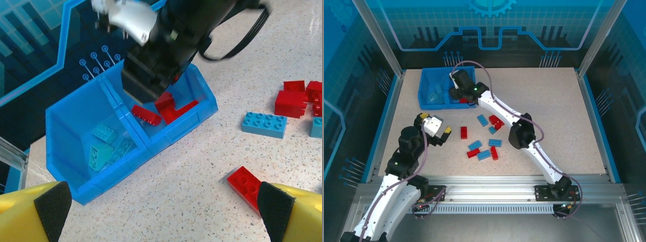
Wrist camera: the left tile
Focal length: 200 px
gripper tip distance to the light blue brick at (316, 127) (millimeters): 295
